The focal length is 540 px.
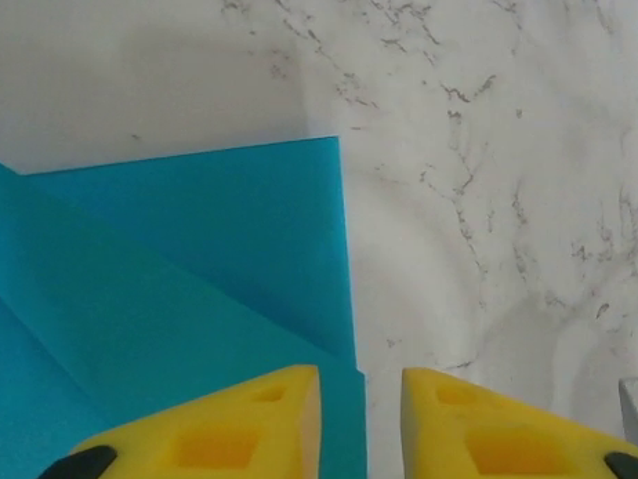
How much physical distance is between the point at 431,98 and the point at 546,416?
0.11 m

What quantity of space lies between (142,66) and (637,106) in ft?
0.85

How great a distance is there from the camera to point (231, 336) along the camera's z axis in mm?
121

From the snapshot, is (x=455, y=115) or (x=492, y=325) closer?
(x=455, y=115)

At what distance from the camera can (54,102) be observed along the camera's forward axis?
3.88 inches

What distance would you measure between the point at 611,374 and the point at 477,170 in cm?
17.3

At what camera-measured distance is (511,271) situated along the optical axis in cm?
20.4

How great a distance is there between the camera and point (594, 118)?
0.773ft

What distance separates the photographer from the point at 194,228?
113 millimetres

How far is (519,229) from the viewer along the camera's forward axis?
20.4 cm

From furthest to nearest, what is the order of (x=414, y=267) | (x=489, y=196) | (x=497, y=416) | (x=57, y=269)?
(x=489, y=196) > (x=414, y=267) > (x=57, y=269) > (x=497, y=416)

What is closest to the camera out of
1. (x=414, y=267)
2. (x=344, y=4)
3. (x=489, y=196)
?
(x=344, y=4)

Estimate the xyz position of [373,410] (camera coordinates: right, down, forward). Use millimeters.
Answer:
(17, 51, 162)

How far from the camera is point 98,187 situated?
0.10 meters

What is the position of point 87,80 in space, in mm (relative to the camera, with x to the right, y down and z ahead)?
(-42, -29, 102)

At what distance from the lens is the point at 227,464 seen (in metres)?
0.07

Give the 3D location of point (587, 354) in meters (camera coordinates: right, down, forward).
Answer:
(0.133, 0.057, 0.259)

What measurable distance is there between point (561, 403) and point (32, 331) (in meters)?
0.23

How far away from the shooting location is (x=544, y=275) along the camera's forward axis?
222mm

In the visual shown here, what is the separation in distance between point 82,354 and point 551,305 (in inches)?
7.53

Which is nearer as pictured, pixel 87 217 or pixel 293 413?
pixel 293 413

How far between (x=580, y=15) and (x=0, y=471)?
0.24 meters

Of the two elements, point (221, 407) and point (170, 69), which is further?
point (170, 69)
